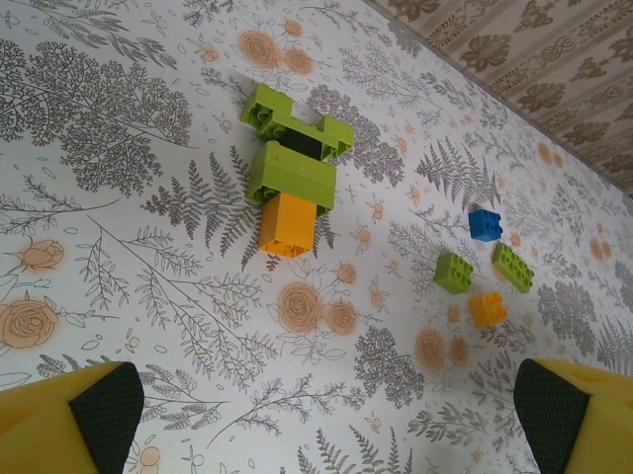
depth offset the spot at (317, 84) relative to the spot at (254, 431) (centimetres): 12.1
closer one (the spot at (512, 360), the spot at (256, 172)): spot at (256, 172)
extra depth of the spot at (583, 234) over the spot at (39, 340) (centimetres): 40.7
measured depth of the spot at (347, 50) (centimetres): 42.3
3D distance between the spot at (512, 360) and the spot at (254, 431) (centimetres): 31.6
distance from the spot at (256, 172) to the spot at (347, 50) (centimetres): 21.5
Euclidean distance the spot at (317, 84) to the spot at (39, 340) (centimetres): 31.3
